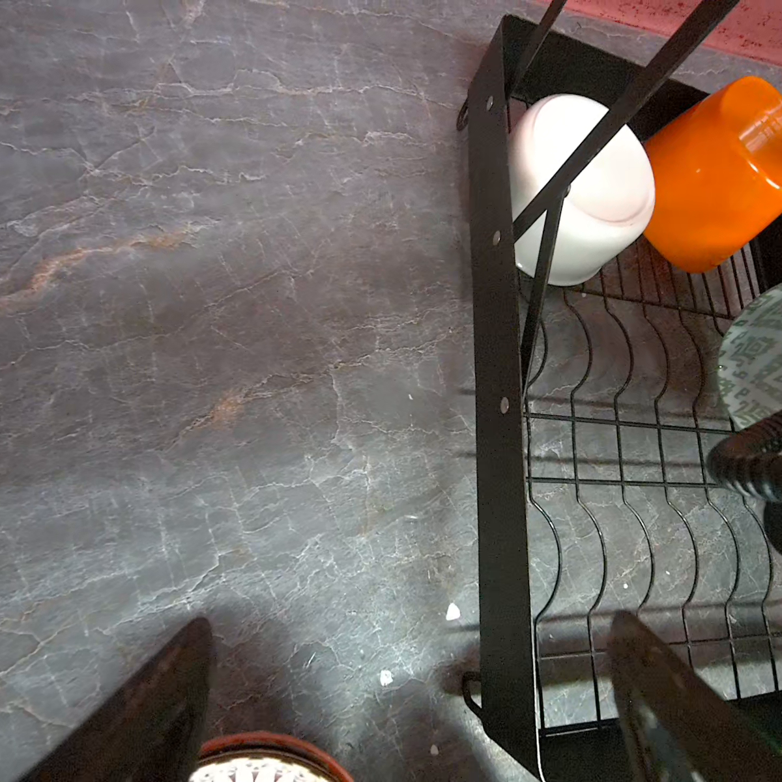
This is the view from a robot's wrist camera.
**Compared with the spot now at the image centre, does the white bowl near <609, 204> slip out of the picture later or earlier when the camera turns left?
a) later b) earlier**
b

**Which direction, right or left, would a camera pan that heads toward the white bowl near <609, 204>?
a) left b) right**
b

